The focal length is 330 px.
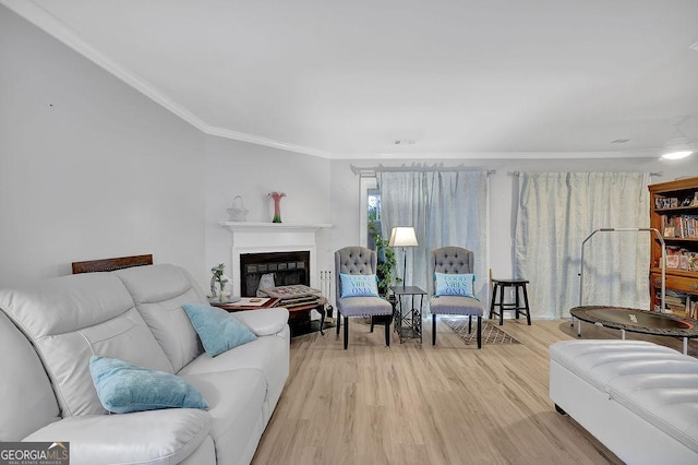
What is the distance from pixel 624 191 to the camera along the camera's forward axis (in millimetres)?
4770

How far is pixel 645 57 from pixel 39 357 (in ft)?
12.4

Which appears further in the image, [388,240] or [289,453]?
[388,240]

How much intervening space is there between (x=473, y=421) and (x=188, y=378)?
187 cm

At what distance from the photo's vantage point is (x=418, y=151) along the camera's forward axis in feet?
15.6

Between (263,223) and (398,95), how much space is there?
2.21m

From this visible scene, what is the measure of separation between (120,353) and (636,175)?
6342 mm

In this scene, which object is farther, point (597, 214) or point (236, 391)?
point (597, 214)

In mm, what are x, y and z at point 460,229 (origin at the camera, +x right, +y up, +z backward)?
(1653, 40, -4836)

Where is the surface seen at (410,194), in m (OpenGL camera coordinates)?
(0.91, 0.55, -4.81)

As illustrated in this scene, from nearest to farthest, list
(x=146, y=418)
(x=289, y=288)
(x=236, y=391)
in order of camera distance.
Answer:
(x=146, y=418) < (x=236, y=391) < (x=289, y=288)

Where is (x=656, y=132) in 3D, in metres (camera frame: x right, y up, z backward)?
(3.69, 1.20, -3.93)

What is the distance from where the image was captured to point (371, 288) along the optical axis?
13.2ft

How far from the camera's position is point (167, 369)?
6.07 ft

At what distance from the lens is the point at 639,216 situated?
4.77 meters

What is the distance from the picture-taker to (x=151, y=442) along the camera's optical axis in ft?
3.59

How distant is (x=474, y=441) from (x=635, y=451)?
791 millimetres

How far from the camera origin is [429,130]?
3.80m

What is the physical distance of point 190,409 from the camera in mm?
1318

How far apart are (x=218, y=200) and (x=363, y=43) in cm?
265

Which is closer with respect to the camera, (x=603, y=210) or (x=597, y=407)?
(x=597, y=407)

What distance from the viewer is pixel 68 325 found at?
58.1 inches

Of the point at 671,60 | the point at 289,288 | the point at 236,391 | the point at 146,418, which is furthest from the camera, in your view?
the point at 289,288
